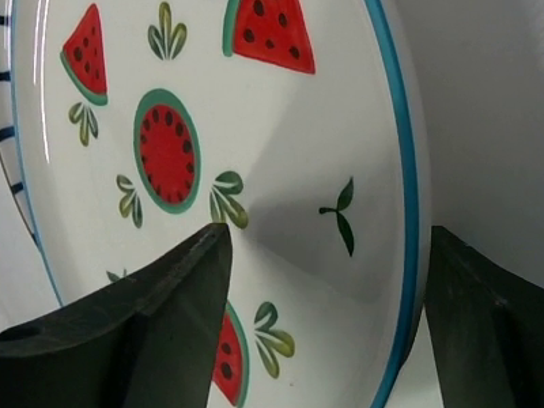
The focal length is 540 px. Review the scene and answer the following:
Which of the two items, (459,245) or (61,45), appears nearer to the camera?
(459,245)

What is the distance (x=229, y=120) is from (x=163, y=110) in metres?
0.033

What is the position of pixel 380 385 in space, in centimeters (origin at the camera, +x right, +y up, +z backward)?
(2.7, -4.5, -13.5)

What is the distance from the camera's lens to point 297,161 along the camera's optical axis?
144 mm

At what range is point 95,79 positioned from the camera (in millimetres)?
203

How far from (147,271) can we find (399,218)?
0.186 feet

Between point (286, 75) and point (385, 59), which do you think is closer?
point (385, 59)

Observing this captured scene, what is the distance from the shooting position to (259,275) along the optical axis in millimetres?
166

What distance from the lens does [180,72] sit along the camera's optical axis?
0.169 m

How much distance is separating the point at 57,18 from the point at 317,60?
12.8cm

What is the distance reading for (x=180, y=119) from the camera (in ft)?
0.576

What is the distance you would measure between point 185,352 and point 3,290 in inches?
11.48

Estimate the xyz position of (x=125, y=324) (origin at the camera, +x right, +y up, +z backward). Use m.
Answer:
(-0.021, -0.018, -0.083)

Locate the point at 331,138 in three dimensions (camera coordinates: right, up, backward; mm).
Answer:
(15, 17, -133)

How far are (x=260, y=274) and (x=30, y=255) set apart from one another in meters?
0.203

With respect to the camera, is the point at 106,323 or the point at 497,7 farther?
the point at 497,7

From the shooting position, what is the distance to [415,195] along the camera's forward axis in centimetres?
11.3

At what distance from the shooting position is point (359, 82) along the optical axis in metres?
0.122

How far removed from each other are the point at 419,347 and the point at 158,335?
0.312ft

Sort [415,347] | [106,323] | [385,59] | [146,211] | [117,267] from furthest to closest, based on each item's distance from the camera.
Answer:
1. [117,267]
2. [146,211]
3. [415,347]
4. [385,59]
5. [106,323]

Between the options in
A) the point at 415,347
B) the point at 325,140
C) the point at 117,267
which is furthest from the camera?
the point at 117,267

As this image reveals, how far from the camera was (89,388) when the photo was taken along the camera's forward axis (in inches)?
2.73

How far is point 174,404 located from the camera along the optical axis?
0.341ft
